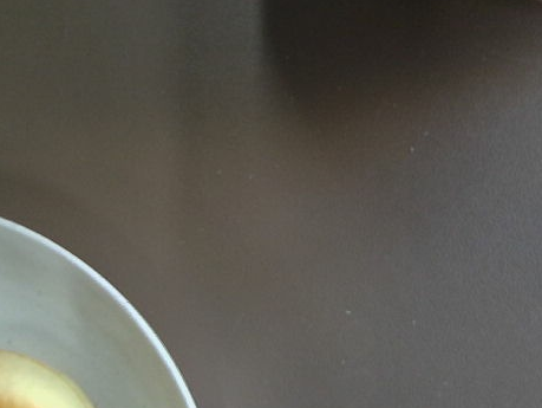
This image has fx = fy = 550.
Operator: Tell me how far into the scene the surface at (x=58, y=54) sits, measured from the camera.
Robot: Close to 0.193 m.
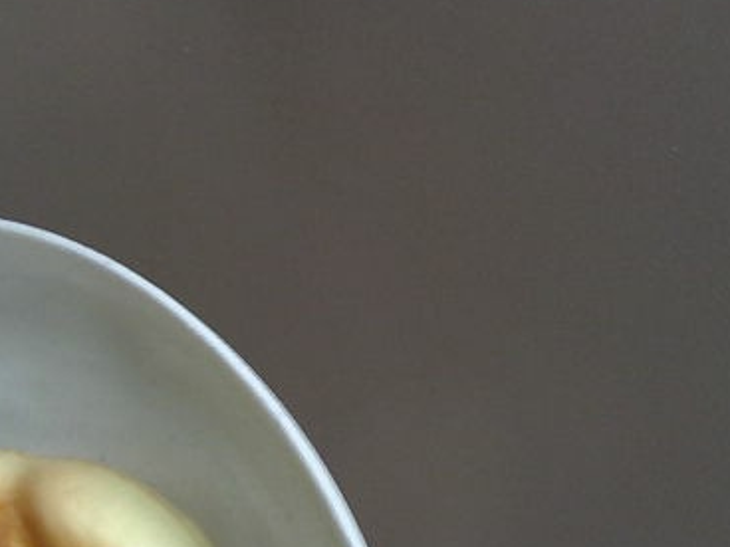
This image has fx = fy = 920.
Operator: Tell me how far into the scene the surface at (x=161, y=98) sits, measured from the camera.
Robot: Close to 0.327 m.
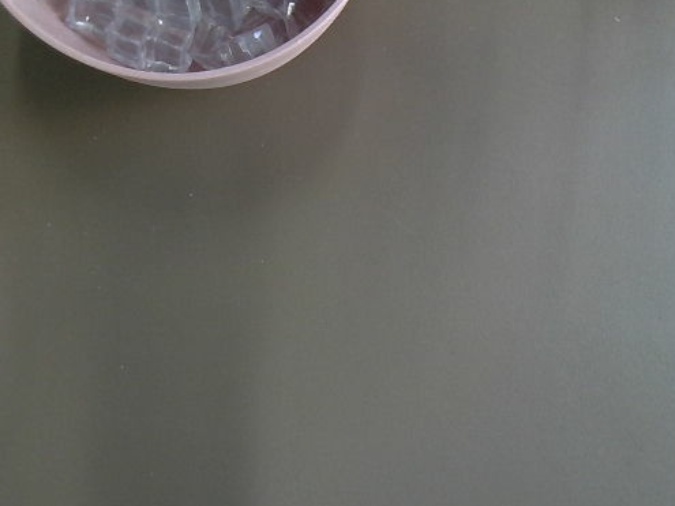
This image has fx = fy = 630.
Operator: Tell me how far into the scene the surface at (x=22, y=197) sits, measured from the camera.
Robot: Close to 0.377 m.
